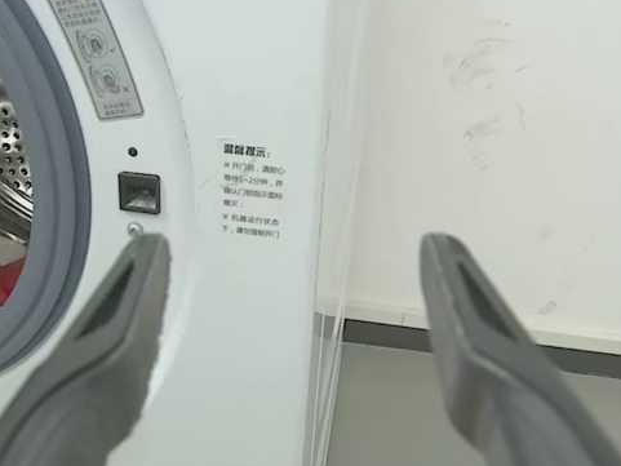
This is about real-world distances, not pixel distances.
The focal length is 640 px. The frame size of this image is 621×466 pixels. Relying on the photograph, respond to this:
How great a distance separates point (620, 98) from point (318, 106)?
2.260 ft

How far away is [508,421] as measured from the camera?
80 mm

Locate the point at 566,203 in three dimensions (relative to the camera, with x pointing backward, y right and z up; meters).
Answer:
(-0.899, 0.354, 0.043)

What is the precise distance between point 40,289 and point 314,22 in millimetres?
226

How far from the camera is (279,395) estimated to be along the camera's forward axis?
1.165ft

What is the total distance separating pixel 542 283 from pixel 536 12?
0.385m

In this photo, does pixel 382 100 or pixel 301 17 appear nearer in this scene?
pixel 301 17

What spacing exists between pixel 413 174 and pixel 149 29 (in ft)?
2.184

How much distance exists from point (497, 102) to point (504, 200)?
141 mm

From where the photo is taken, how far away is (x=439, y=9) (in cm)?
82.5

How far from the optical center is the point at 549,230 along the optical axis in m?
0.919

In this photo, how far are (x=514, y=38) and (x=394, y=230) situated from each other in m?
0.313

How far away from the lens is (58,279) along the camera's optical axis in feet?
1.201

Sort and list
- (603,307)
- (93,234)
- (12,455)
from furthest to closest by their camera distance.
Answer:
(603,307), (93,234), (12,455)

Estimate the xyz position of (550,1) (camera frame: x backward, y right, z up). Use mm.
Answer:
(-800, 300, 290)

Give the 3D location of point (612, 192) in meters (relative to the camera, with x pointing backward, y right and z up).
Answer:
(-0.883, 0.411, 0.056)

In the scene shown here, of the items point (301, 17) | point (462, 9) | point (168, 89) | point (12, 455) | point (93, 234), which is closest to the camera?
point (12, 455)

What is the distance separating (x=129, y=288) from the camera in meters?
0.097

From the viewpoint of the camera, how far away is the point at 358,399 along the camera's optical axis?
0.920 m

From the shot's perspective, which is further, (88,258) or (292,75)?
(88,258)

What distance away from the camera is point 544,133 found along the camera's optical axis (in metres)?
0.866

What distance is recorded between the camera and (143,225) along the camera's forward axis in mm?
342

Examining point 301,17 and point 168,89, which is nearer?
point 301,17
